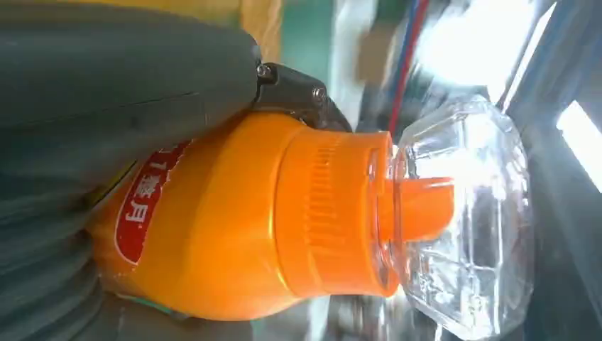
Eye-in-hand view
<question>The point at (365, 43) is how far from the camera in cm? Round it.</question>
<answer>About 107 cm</answer>
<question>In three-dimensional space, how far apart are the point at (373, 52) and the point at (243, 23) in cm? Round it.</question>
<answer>About 75 cm</answer>
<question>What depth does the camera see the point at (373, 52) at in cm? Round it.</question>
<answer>About 108 cm</answer>
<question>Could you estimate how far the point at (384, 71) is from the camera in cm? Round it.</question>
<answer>About 110 cm</answer>
